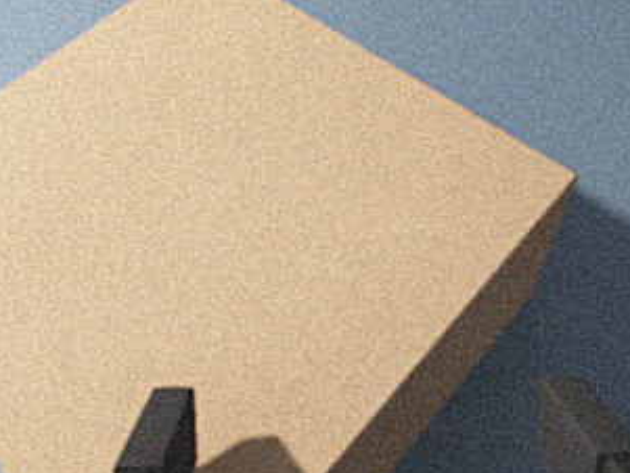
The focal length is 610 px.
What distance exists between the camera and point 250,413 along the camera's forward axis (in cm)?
14.3

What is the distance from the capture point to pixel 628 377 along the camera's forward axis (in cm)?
21.6

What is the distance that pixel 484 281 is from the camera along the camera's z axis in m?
0.149

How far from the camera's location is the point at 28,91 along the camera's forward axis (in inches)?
7.85

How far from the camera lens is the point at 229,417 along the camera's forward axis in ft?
0.470

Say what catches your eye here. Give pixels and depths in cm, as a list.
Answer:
- box [214,271]: 16.0 cm

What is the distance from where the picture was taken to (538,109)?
0.270 meters

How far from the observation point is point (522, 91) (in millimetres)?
276
